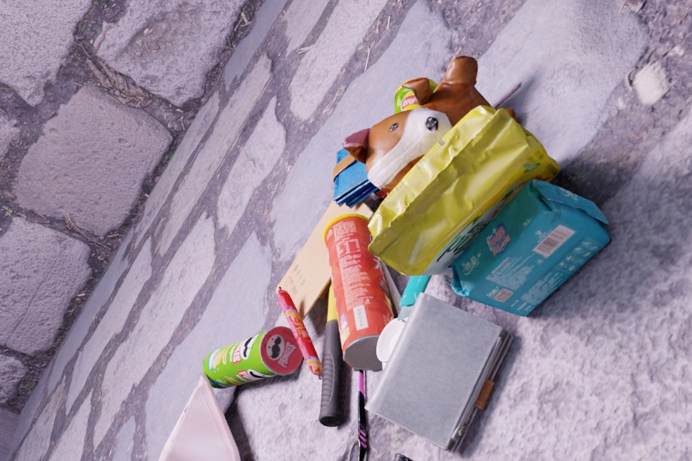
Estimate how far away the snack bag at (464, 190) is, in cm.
68.4
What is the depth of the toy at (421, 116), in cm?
84.4
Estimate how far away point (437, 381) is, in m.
0.694
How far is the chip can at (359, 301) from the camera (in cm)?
91.2
